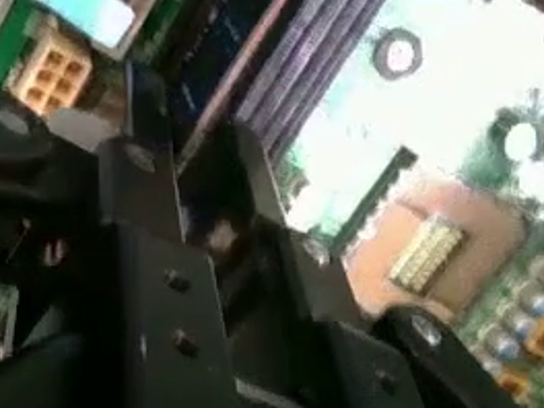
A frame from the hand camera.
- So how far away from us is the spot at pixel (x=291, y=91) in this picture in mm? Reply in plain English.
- I'd say 178 mm.
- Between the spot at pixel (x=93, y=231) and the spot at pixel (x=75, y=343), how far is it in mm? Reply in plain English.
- Around 20 mm, point to point.
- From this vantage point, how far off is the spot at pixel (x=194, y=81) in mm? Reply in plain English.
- Around 153 mm.
